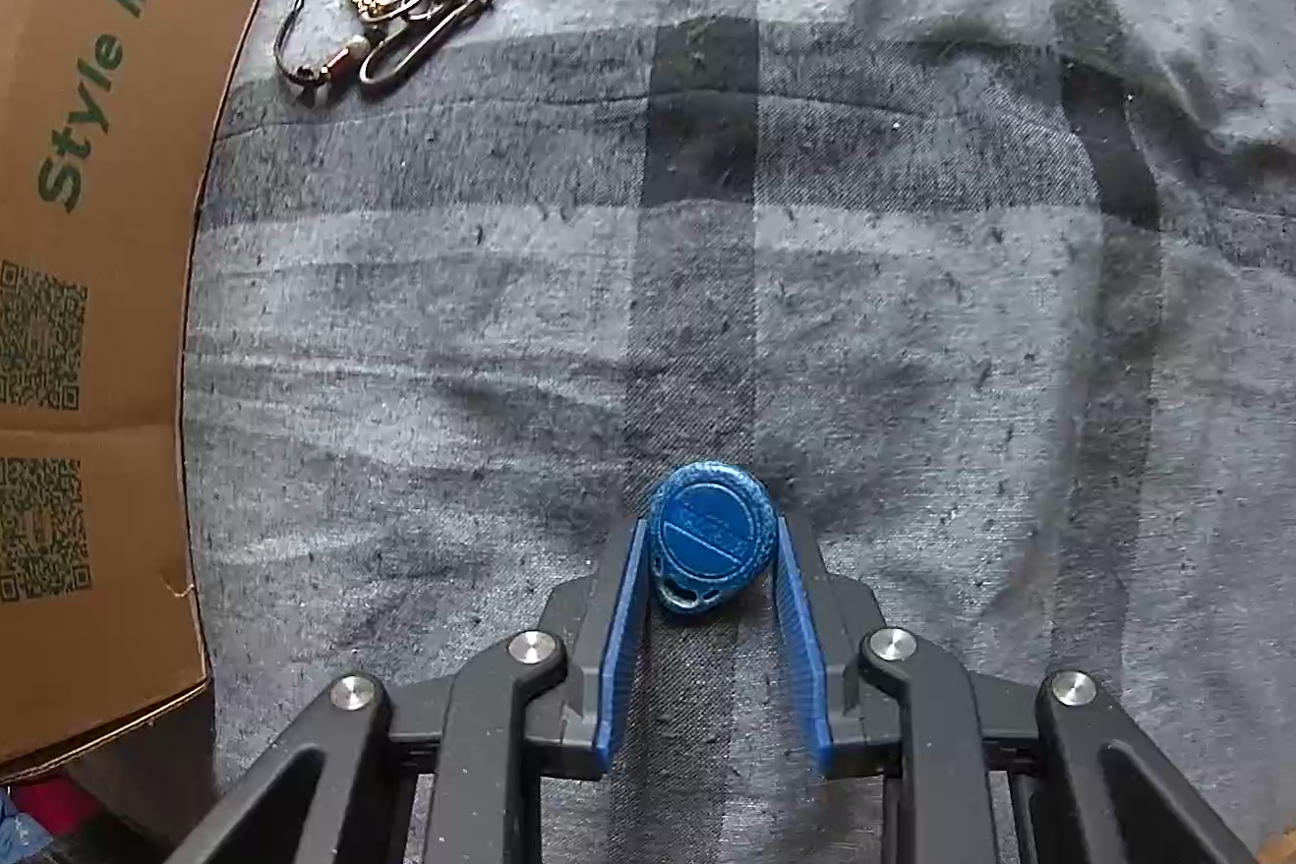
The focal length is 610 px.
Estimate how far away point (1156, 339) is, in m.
0.131
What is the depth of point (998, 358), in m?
0.130
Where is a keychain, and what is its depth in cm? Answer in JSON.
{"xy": [430, 6], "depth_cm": 14.6}
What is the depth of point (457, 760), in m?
0.053
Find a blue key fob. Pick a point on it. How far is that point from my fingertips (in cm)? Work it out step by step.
Where the fingertips would meet: pixel (717, 540), depth ≈ 12.9 cm
Blue key fob: pixel (709, 520), depth ≈ 11.4 cm
Forward = object depth − fingertip depth = 11.4 − 12.9 = -1.5 cm
Right of the fingertips ≈ -0.2 cm
Down from the fingertips ≈ -0.8 cm
Total distance = √(forward² + right² + down²) = √((-1.5)² + (-0.2)² + (-0.8)²) = 1.7 cm
